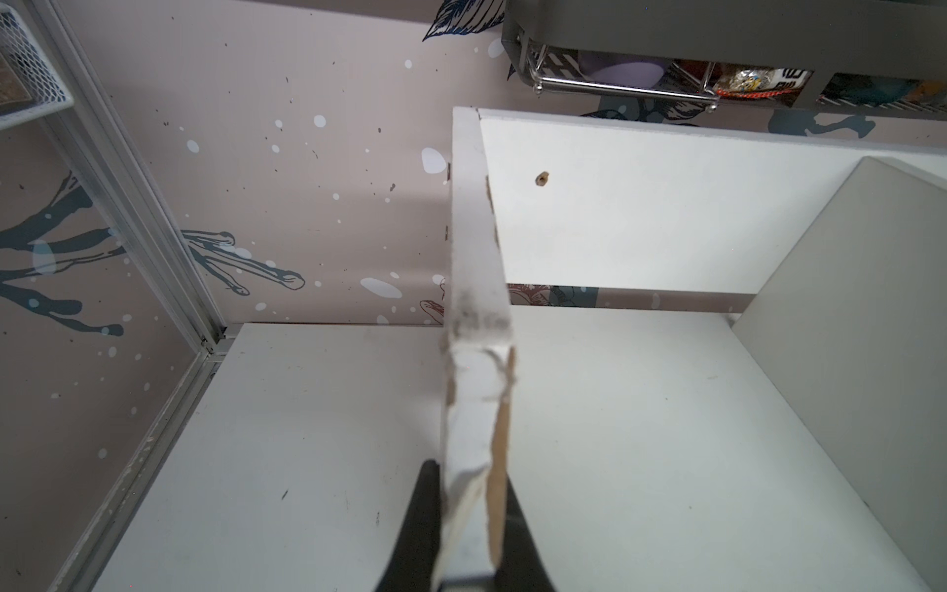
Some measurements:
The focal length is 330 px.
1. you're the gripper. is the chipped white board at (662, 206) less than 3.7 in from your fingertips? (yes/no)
No
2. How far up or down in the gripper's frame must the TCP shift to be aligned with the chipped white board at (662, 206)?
2.0 in up
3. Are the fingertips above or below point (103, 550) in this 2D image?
Above
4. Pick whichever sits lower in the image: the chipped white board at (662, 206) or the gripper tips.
The gripper tips
